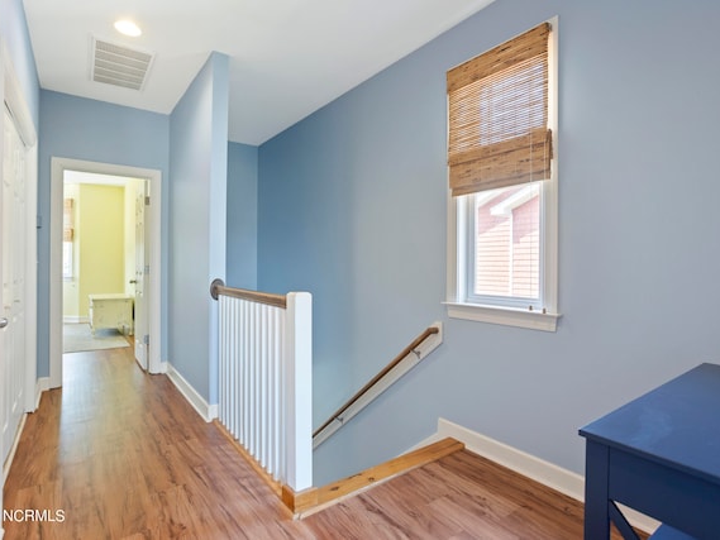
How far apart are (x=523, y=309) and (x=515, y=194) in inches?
24.9

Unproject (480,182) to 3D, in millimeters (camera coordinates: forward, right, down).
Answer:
(2261, 664, -483)

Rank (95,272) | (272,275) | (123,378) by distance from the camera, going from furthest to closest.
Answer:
(95,272) > (272,275) > (123,378)

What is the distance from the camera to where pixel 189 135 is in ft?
11.0

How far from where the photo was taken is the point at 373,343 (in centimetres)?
312

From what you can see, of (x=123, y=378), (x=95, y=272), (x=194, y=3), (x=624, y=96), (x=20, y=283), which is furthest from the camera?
(x=95, y=272)

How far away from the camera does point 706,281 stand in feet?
5.02

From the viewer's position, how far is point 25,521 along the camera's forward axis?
170 cm

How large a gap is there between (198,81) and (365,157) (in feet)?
4.63

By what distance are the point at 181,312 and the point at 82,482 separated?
1.70m

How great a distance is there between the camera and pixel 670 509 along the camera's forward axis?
786 millimetres

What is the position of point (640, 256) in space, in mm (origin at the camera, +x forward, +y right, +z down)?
(1699, 1164, -58)

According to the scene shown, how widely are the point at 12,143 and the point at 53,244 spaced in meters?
1.32

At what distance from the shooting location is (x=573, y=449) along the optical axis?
74.1 inches

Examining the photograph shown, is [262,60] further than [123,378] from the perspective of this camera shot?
No

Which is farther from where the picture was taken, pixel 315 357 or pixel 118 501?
pixel 315 357

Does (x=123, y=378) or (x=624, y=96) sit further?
(x=123, y=378)

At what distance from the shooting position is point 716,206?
1.51 m

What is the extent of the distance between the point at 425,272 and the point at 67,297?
7.26m

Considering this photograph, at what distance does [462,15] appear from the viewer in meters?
2.38

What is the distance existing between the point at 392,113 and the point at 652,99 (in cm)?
166

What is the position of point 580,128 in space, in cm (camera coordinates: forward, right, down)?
(189, 102, -65)

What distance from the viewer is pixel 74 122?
3.57 metres
